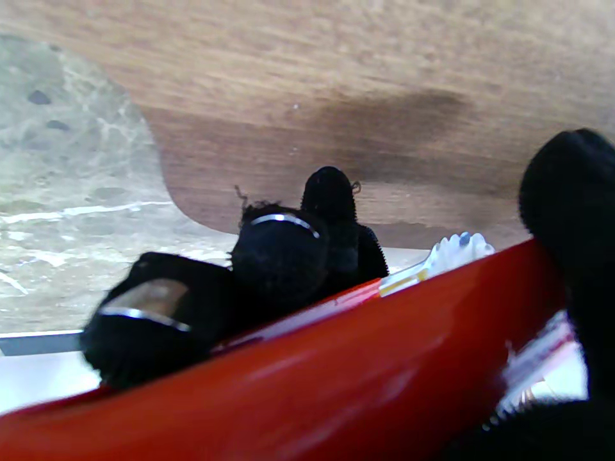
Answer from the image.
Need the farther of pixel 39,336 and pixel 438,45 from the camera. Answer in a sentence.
Pixel 39,336 is deeper.
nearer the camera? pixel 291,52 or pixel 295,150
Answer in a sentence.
The nearer one is pixel 291,52.
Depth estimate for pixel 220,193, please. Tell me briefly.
Around 15.8cm.
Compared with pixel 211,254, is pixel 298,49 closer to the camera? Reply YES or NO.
YES
